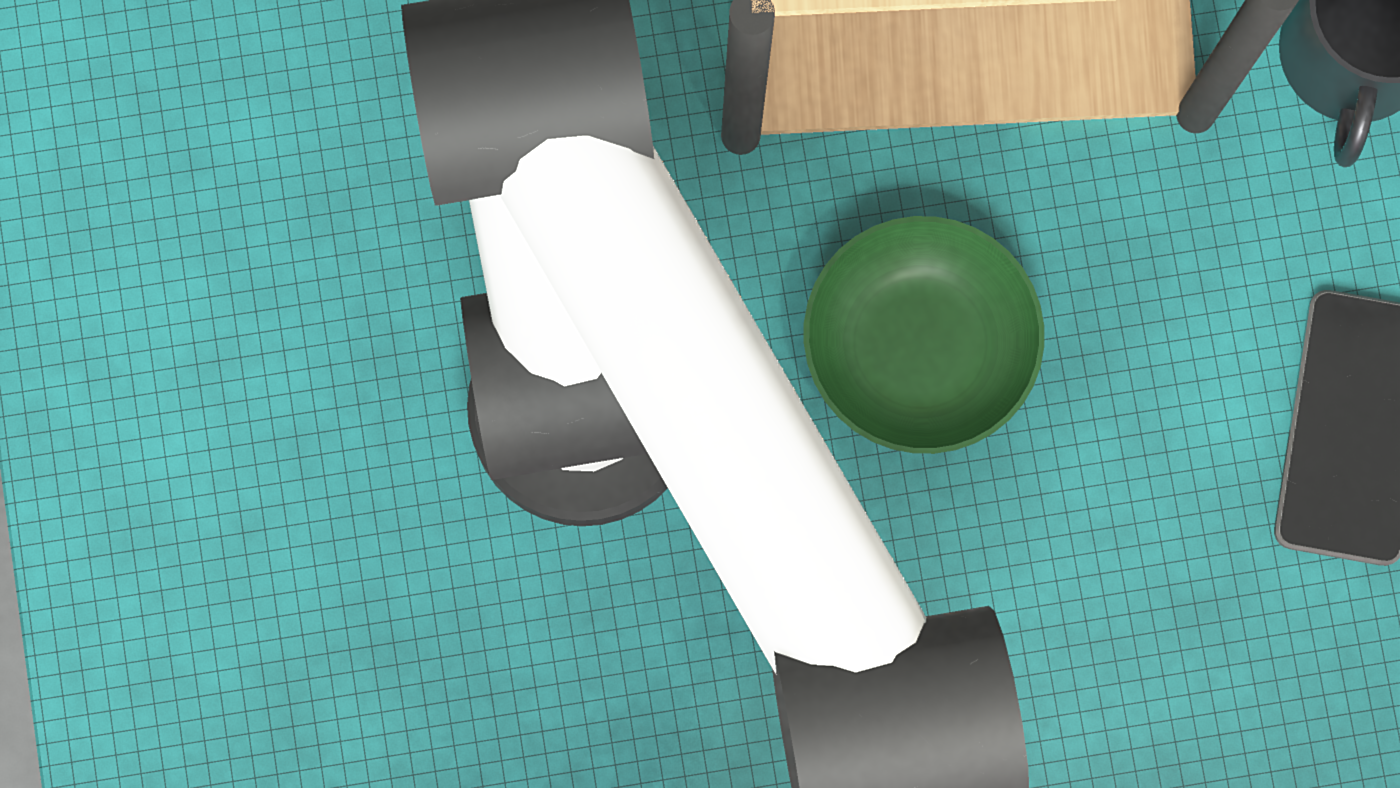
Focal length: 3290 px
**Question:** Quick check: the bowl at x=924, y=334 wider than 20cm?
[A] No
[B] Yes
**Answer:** A

